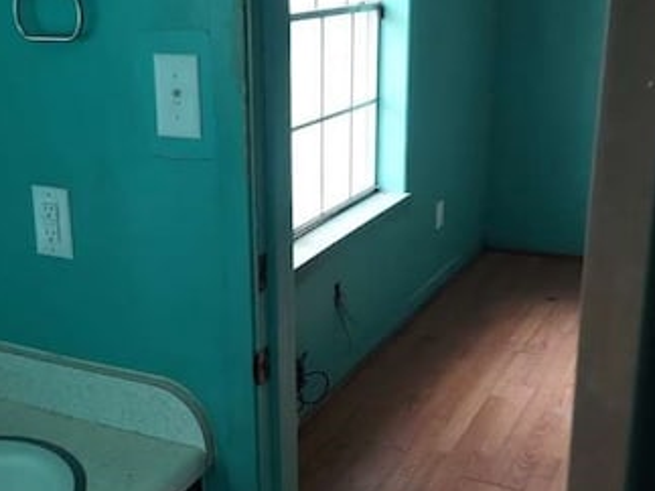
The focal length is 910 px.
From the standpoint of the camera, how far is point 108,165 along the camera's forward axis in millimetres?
1359

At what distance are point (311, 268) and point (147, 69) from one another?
5.77ft

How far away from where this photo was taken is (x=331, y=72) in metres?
3.31

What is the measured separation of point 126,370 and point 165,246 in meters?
0.24

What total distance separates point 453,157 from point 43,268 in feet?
10.2

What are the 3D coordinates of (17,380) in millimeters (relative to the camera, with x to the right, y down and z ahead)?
(-540, 235, 1536)

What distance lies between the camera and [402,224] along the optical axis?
12.5ft

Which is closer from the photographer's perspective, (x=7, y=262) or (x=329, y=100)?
(x=7, y=262)

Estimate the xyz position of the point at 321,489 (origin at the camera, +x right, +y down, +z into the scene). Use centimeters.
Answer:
(-2, 74, 273)

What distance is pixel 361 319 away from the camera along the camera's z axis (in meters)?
3.56

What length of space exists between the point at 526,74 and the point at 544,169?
1.63ft

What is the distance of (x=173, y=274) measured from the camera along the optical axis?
53.9 inches

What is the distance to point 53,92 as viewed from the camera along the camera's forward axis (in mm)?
1366

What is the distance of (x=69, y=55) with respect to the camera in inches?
52.6

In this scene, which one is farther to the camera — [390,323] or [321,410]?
[390,323]

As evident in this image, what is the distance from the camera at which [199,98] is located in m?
1.27

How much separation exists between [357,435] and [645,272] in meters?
2.67

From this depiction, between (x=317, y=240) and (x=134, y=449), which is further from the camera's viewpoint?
(x=317, y=240)

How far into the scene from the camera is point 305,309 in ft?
10.0

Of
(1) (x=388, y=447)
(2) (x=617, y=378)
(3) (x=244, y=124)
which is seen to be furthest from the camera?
(1) (x=388, y=447)

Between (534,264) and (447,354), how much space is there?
1.28 metres

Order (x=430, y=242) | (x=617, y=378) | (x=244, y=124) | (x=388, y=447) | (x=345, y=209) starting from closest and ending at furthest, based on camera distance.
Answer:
1. (x=617, y=378)
2. (x=244, y=124)
3. (x=388, y=447)
4. (x=345, y=209)
5. (x=430, y=242)

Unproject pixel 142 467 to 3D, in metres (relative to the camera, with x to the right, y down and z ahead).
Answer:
(-0.28, 0.34, 1.35)
